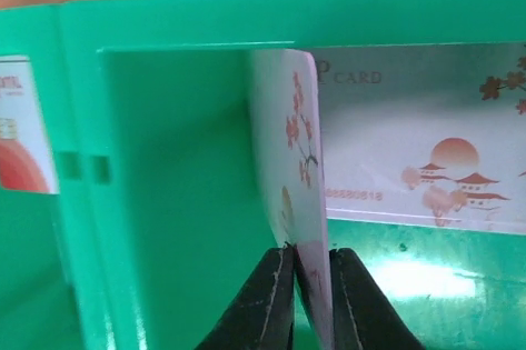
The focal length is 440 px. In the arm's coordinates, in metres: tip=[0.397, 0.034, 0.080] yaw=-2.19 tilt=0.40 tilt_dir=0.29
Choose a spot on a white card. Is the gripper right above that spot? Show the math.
White card: pixel (291, 143)
Where the gripper would land: (309, 270)
Offset right in the picture ≈ -0.004 m
Offset up in the picture ≈ 0.029 m
Picture right, in the arm's axes = (cos(yaw), sin(yaw)) = (cos(-2.19), sin(-2.19)) = (-0.580, -0.814)
Picture up, in the arm's axes = (-sin(yaw), cos(yaw)) = (0.814, -0.580)
Move = offset right × picture right + offset up × picture up = -0.004 × (-0.580, -0.814) + 0.029 × (0.814, -0.580) = (0.026, -0.014) m
New position = tip + move = (0.397, 0.034) + (0.026, -0.014) = (0.423, 0.020) m
Distance to move = √(0.026² + (-0.014)²) = 0.030 m
Lined up (within 0.02 m)? 0.030 ≥ 0.02, so no
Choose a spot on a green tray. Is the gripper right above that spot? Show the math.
Green tray: pixel (288, 20)
Where the gripper would land: (309, 270)
Offset right in the picture ≈ 0.001 m
Offset up in the picture ≈ 0.054 m
Picture right, in the arm's axes = (cos(yaw), sin(yaw)) = (cos(-2.19), sin(-2.19)) = (-0.580, -0.814)
Picture up, in the arm's axes = (-sin(yaw), cos(yaw)) = (0.814, -0.580)
Move = offset right × picture right + offset up × picture up = 0.001 × (-0.580, -0.814) + 0.054 × (0.814, -0.580) = (0.043, -0.032) m
New position = tip + move = (0.397, 0.034) + (0.043, -0.032) = (0.440, 0.002) m
Distance to move = √(0.043² + (-0.032)²) = 0.054 m
Lined up (within 0.02 m)? 0.054 ≥ 0.02, so no
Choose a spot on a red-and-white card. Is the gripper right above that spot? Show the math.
Red-and-white card: pixel (8, 126)
Where the gripper would land: (309, 270)
Offset right in the picture ≈ -0.143 m
Offset up in the picture ≈ 0.012 m
Picture right, in the arm's axes = (cos(yaw), sin(yaw)) = (cos(-2.19), sin(-2.19)) = (-0.580, -0.814)
Picture up, in the arm's axes = (-sin(yaw), cos(yaw)) = (0.814, -0.580)
Move = offset right × picture right + offset up × picture up = -0.143 × (-0.580, -0.814) + 0.012 × (0.814, -0.580) = (0.093, 0.109) m
New position = tip + move = (0.397, 0.034) + (0.093, 0.109) = (0.490, 0.143) m
Distance to move = √(0.093² + 0.109²) = 0.143 m
Lined up (within 0.02 m)? 0.143 ≥ 0.02, so no
